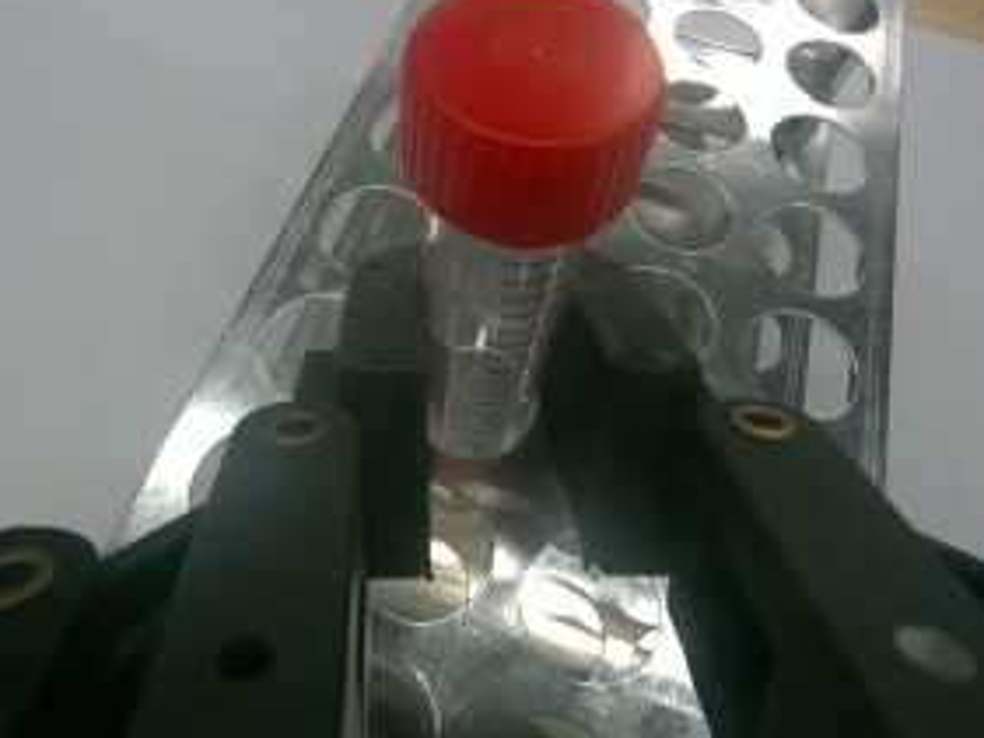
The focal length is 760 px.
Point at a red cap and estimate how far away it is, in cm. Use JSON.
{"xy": [537, 85], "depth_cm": 5.6}
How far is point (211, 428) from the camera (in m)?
0.109
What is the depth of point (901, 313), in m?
0.215
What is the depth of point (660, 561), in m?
0.082
